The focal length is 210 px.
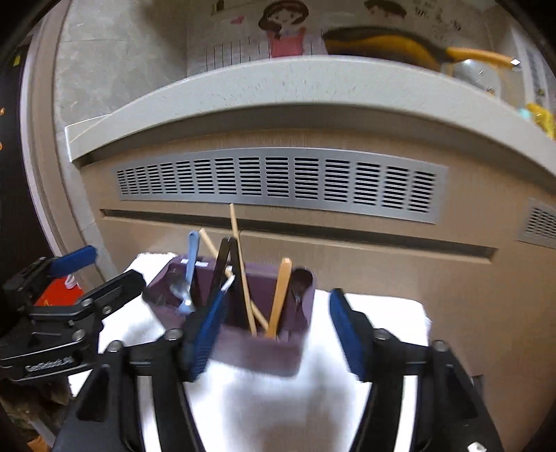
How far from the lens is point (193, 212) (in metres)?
0.35

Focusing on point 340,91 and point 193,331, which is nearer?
point 193,331

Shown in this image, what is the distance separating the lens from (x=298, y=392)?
0.665 ft

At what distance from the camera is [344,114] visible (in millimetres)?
212

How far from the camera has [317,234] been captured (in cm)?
31.6

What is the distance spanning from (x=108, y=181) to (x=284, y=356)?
19.98 inches

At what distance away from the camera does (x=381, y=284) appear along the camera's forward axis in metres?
0.32

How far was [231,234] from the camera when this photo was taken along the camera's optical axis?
350 mm

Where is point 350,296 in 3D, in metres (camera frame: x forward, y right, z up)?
(0.325, 0.120, -0.099)

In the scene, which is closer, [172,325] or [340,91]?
[340,91]

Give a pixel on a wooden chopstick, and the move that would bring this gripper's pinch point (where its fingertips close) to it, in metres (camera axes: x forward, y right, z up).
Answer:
(240, 250), offset (0.114, -0.043, 0.020)

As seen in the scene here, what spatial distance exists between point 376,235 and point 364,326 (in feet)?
0.76

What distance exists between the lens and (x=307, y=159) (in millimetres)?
254

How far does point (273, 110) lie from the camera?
23.1 cm

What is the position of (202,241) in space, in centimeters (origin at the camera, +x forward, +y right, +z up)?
(38.1, -13.8, -1.0)

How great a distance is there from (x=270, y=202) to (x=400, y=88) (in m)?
0.23

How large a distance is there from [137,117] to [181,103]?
0.10 meters

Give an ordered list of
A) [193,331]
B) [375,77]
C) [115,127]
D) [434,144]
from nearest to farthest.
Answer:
[193,331] < [375,77] < [434,144] < [115,127]
